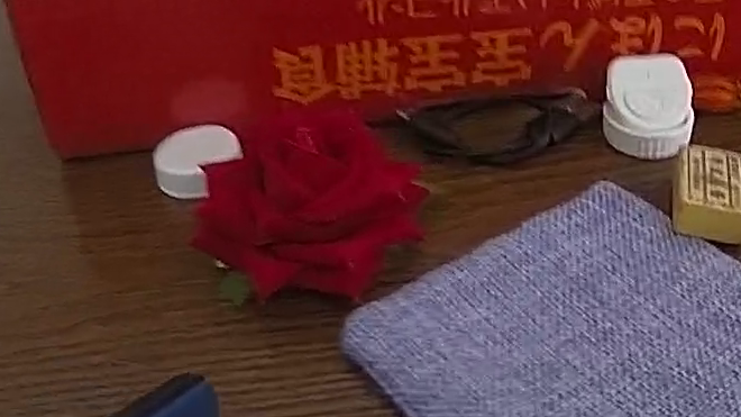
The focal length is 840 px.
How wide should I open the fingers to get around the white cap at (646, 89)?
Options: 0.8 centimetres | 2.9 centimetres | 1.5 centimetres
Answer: 2.9 centimetres
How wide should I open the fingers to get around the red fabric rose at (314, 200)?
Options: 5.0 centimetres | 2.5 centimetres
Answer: 5.0 centimetres
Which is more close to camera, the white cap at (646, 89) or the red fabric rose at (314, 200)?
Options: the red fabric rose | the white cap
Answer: the red fabric rose
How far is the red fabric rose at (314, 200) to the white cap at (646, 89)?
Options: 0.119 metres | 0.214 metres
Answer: 0.119 metres
